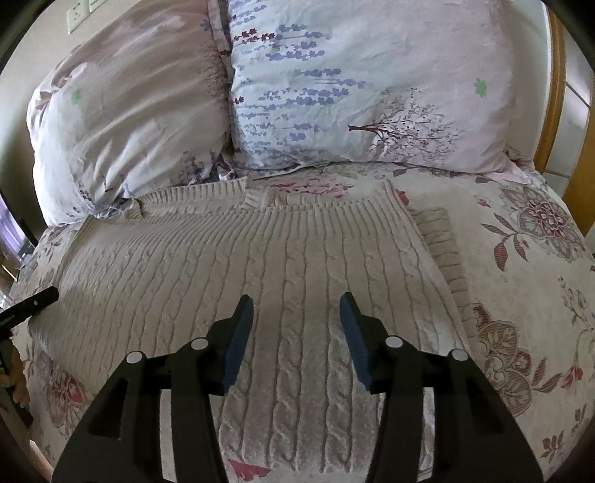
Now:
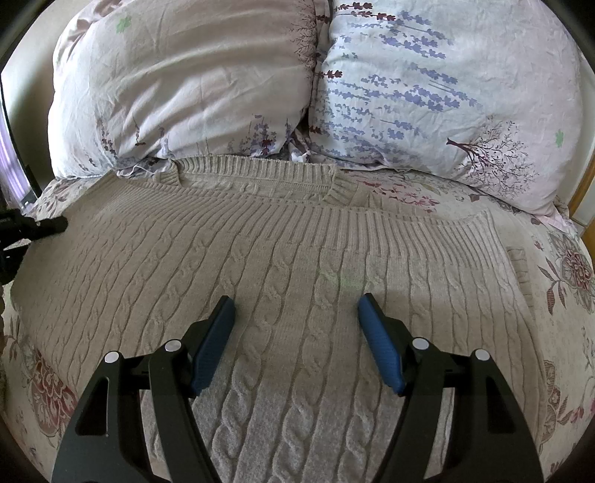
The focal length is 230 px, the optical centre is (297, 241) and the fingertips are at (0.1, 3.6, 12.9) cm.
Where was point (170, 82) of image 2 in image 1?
[120, 138]
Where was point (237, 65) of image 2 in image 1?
[164, 114]
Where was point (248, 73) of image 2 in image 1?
[174, 118]
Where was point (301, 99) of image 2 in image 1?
[219, 128]
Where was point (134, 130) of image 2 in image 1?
[102, 180]
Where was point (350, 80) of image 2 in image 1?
[250, 102]
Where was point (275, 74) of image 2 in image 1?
[194, 113]
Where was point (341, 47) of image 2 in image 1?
[238, 76]
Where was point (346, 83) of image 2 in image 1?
[248, 105]
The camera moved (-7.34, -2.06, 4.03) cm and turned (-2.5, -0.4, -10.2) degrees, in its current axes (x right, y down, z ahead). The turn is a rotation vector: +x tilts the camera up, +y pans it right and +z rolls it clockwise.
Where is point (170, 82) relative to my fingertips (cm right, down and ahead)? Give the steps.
In image 1: (120, 138)
Lens distortion: too large to triangulate
Depth by eye ~ 16.4 cm
Right of the camera ~ -12.9 cm
Down from the camera ~ -16.1 cm
Offset = (right, down, depth) - fingertips = (-12.9, -16.1, 16.4) - (0.1, 3.6, 12.9) = (-13.0, -19.7, 3.5) cm
Is that point where the fingertips would close? no
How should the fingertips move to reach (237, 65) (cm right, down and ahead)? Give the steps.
In image 1: (164, 114)
Lens distortion: too large to triangulate
Depth by eye ~ 16.8 cm
Right of the camera ~ -5.8 cm
Down from the camera ~ -17.0 cm
Offset = (right, down, depth) - fingertips = (-5.8, -17.0, 16.8) - (0.1, 3.6, 12.9) = (-5.9, -20.6, 3.9) cm
Is that point where the fingertips would close? no
